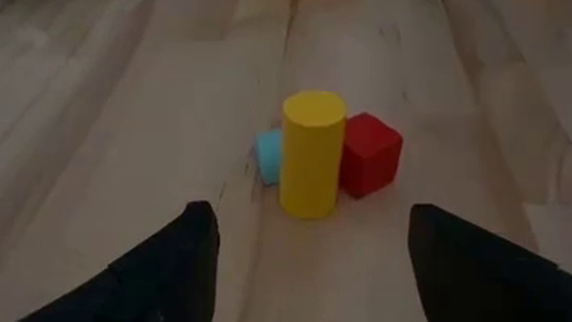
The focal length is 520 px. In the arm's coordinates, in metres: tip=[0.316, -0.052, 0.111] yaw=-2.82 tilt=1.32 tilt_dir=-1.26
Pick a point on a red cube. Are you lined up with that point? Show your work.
Red cube: at (369, 152)
Where the gripper would land, going straight down: below the picture
Offset right in the picture ≈ 0.039 m
Offset up in the picture ≈ 0.128 m
Picture right, in the arm's axes = (cos(yaw), sin(yaw)) = (cos(-2.82), sin(-2.82)) = (-0.949, -0.316)
Picture up, in the arm's axes = (-sin(yaw), cos(yaw)) = (0.316, -0.949)
Move = offset right × picture right + offset up × picture up = 0.039 × (-0.949, -0.316) + 0.128 × (0.316, -0.949) = (0.003, -0.134) m
Target = tip + move = (0.316, -0.052) + (0.003, -0.134) = (0.319, -0.186) m
Length of the move = √(0.003² + (-0.134)²) = 0.134 m
Lined up (within 0.02 m)? 0.134 ≥ 0.02, so no
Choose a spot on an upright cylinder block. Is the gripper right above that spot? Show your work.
Upright cylinder block: at (313, 152)
Where the gripper would land, going straight down: below the picture
Offset right in the picture ≈ 0.009 m
Offset up in the picture ≈ 0.111 m
Picture right, in the arm's axes = (cos(yaw), sin(yaw)) = (cos(-2.82), sin(-2.82)) = (-0.949, -0.316)
Picture up, in the arm's axes = (-sin(yaw), cos(yaw)) = (0.316, -0.949)
Move = offset right × picture right + offset up × picture up = 0.009 × (-0.949, -0.316) + 0.111 × (0.316, -0.949) = (0.027, -0.108) m
Target = tip + move = (0.316, -0.052) + (0.027, -0.108) = (0.343, -0.160) m
Length of the move = √(0.027² + (-0.108)²) = 0.111 m
Lined up (within 0.02 m)? 0.111 ≥ 0.02, so no
